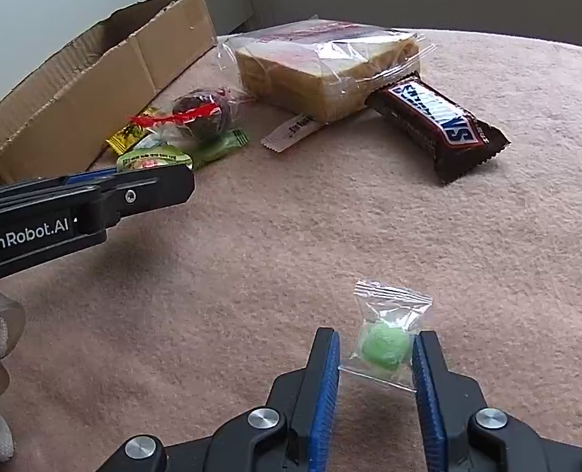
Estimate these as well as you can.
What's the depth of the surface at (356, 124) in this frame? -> 0.227 metres
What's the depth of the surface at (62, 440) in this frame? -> 0.144 metres
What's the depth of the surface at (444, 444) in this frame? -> 0.067 metres
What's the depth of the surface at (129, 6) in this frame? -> 0.389 metres
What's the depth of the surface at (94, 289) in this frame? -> 0.196 metres
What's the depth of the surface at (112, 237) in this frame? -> 0.219 metres
